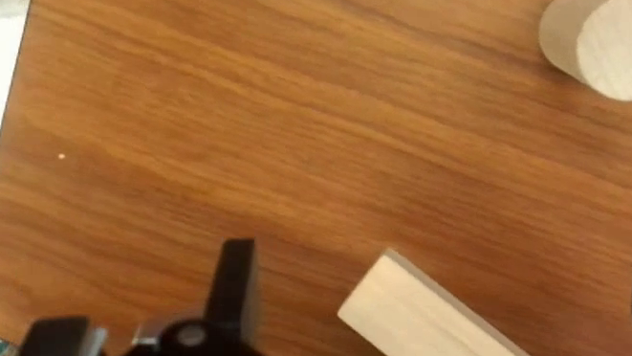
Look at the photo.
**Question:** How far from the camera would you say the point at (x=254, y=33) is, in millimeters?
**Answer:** 292 millimeters

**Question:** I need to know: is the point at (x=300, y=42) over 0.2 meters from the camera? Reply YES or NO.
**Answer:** YES

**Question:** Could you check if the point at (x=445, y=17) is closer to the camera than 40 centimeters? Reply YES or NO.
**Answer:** YES

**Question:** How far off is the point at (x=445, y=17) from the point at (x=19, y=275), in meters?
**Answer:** 0.225 meters

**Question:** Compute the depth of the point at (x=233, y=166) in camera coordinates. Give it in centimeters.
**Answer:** 30.1 centimeters

